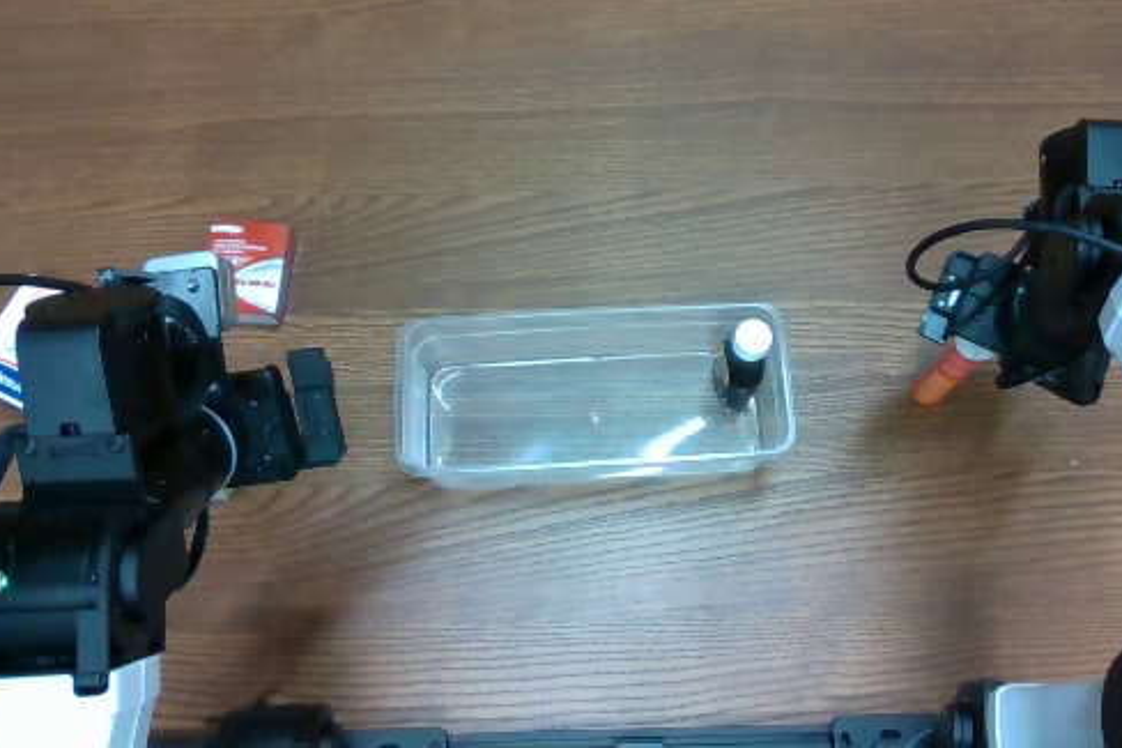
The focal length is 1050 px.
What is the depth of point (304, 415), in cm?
59.3
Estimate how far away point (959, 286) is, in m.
0.758
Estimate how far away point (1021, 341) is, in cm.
70.7
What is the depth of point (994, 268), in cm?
74.0
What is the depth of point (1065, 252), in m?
0.581
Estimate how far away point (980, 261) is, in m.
0.741
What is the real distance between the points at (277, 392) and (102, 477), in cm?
12.8
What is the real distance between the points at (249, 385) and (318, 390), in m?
0.038
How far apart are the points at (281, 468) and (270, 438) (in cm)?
1.8
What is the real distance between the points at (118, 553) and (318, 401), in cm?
19.3
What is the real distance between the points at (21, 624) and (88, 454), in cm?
7.7
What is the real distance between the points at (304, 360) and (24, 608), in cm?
22.0
